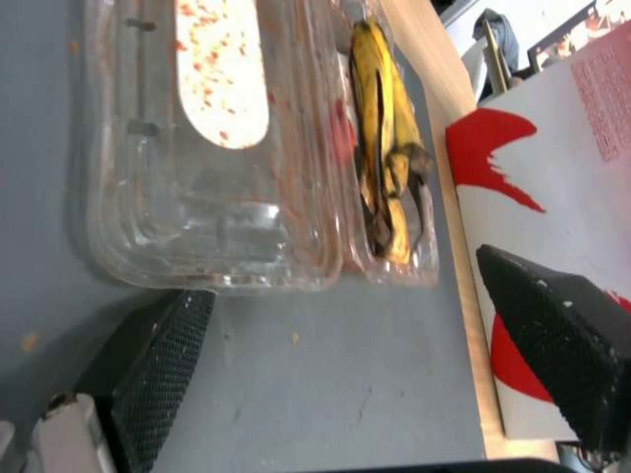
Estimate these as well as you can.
Distance, the spot at (106, 359) to the banana peel at (384, 137), in meters?
0.188
Range to the spot at (256, 242), in meters?
0.140
Give me the direct distance from the spot at (375, 385) to the spot at (501, 159). In meters, please.
0.291
I'm wondering how far the spot at (418, 420) is from the spot at (389, 240). In meters, please.
0.091
The banana peel at (384, 137): less than 0.36 m from camera? Yes or no?
Yes.
